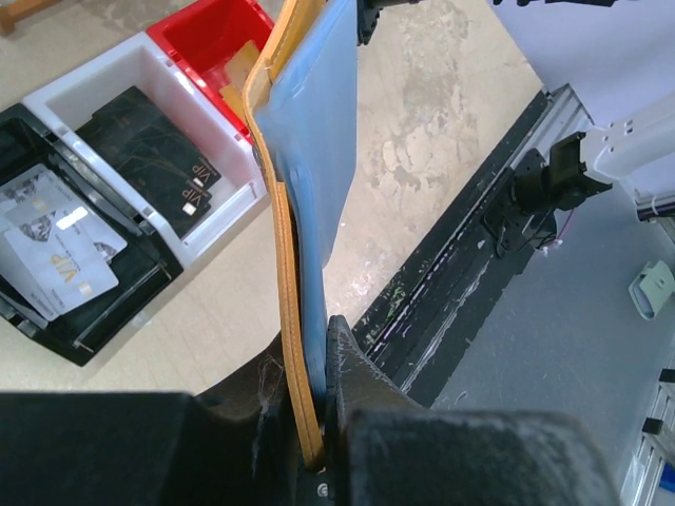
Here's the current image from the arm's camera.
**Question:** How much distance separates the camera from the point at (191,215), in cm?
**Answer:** Roughly 42.3 cm.

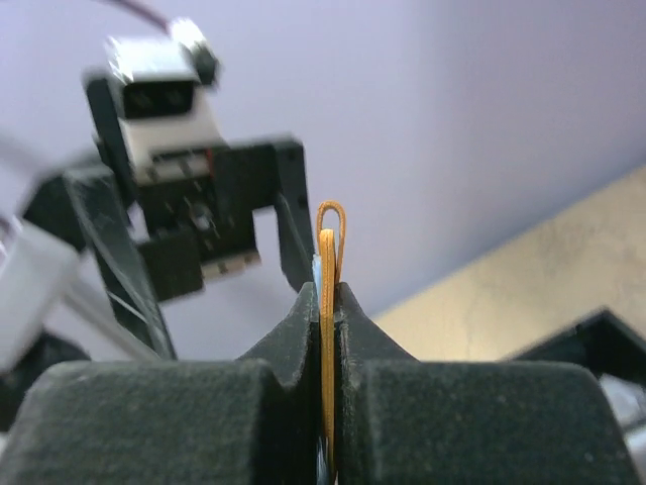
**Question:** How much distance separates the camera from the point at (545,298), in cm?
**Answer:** Roughly 56.2 cm.

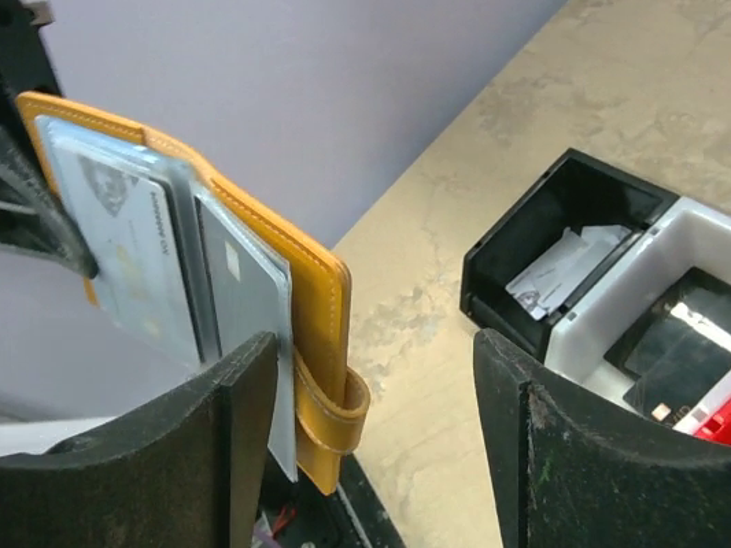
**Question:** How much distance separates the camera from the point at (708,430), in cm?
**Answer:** Roughly 31.6 cm.

